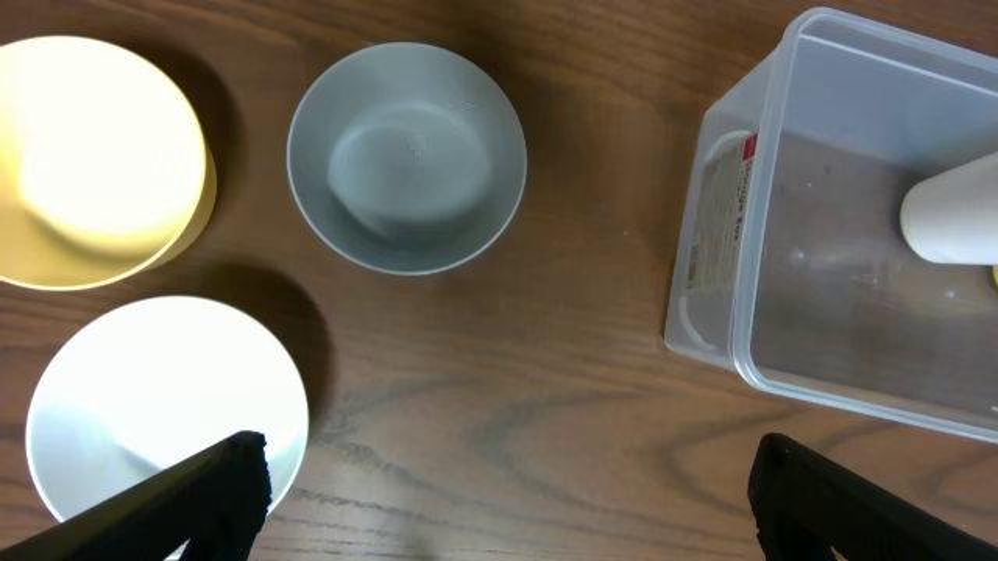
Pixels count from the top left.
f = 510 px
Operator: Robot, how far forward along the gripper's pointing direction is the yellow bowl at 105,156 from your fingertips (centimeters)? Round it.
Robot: 21 cm
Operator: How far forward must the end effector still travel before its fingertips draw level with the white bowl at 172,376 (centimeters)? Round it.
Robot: 15 cm
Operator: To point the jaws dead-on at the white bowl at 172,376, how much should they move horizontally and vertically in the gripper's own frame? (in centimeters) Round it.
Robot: Left: 18 cm, down: 9 cm
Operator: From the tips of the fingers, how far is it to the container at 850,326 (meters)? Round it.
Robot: 0.34 m
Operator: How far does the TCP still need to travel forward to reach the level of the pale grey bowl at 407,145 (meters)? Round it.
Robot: 0.23 m
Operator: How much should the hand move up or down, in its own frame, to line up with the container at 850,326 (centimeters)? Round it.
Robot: Down: 10 cm
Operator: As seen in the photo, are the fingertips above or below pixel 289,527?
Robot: Above
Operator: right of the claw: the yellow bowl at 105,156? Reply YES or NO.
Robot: NO
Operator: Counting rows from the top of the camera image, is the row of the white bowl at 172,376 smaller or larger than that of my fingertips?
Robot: Smaller
